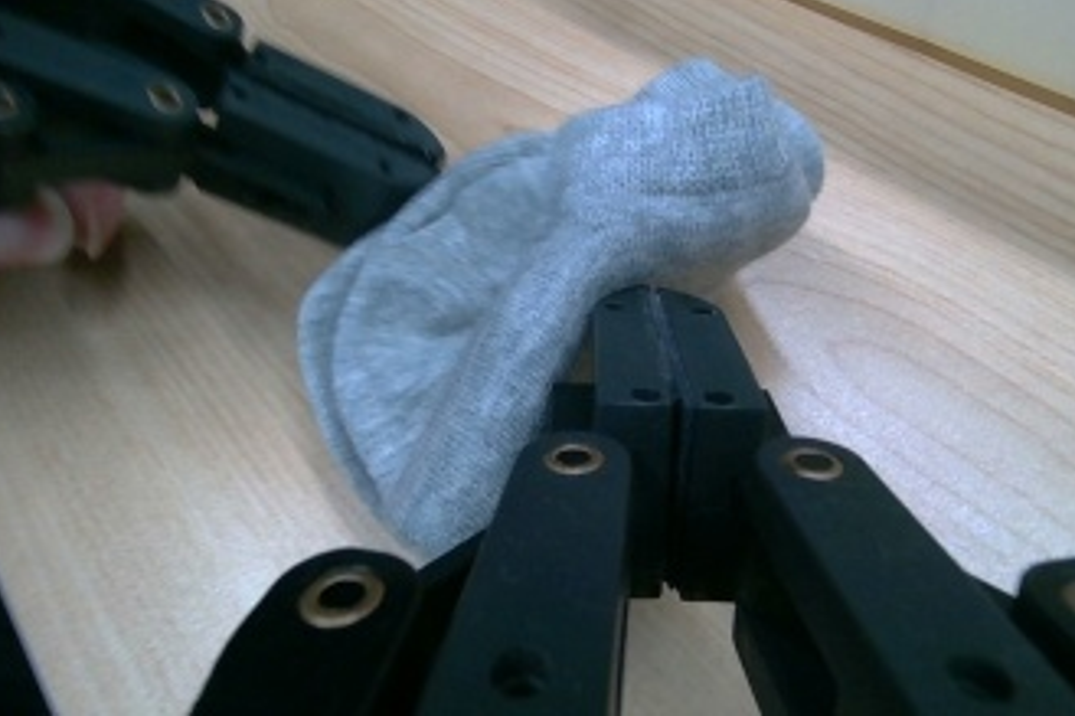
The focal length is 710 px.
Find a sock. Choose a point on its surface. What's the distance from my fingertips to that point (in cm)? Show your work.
Where the fingertips would meet: pixel (649, 364), depth ≈ 11.2 cm
Sock: pixel (557, 240), depth ≈ 9.2 cm
Forward = object depth - fingertip depth = 9.2 - 11.2 = -2.0 cm
Right of the fingertips ≈ -1.4 cm
Down from the fingertips ≈ -1.7 cm
Distance = √(forward² + right² + down²) = √((-2.0)² + (-1.4)² + (-1.7)²) = 3.0 cm
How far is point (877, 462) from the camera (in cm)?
12.0
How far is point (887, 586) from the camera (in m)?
0.053
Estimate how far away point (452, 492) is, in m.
0.090
